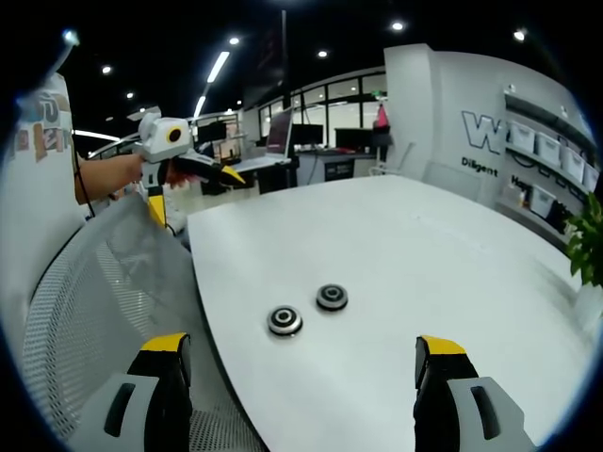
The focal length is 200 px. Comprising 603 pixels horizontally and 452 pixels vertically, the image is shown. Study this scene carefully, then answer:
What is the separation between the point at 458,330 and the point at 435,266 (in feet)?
0.528

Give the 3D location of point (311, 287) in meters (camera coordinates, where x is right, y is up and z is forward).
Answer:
(0.011, -0.075, 0.298)

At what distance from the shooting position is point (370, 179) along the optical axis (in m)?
0.974

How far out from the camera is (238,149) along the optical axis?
3.760 metres

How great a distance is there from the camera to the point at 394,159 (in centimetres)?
218.4

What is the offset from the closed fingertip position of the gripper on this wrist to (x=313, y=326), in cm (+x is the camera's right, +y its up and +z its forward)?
(0.7, -4.9, 10.9)

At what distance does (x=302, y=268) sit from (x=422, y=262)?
236mm

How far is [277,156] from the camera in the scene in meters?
0.844

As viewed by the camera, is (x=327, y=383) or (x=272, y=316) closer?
(x=327, y=383)

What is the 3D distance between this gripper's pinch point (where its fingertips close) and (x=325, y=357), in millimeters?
102

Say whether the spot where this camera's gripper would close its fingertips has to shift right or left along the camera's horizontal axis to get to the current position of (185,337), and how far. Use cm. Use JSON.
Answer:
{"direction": "left", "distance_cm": 7.6}

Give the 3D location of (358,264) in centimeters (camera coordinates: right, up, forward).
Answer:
(9.8, -4.6, 34.7)

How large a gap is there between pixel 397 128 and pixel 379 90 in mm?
1203

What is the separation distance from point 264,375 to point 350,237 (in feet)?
1.087

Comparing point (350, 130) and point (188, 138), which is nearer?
point (188, 138)

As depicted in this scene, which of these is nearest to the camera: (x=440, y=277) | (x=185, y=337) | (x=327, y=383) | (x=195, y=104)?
(x=185, y=337)

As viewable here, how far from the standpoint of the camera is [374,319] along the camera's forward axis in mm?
238

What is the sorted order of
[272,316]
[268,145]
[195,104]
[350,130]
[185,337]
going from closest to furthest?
[185,337]
[272,316]
[268,145]
[350,130]
[195,104]

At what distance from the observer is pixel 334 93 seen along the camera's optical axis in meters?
3.178

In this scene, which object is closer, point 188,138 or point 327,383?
point 327,383

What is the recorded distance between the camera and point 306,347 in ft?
0.681

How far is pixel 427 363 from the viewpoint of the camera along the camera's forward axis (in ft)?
0.222

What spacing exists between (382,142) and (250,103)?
74.36 inches

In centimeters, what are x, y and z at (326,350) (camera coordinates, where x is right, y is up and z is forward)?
(2.6, -12.9, 20.2)

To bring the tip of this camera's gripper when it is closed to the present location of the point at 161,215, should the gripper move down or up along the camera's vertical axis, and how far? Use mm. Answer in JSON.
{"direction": "up", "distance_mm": 96}

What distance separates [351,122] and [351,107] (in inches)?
12.10

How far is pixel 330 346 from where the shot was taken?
208mm
